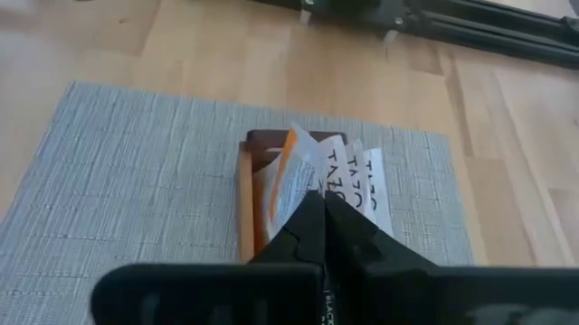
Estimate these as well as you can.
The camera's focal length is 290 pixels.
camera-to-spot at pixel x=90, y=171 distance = 221 millimeters.
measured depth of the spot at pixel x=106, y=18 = 285 millimeters.
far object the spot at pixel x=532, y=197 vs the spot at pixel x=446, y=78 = The spot at pixel x=446, y=78.
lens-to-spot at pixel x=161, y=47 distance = 284 millimeters.
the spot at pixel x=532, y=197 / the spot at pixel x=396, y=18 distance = 241 millimeters.
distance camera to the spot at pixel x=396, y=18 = 337 millimeters.
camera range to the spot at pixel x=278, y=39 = 320 millimeters.
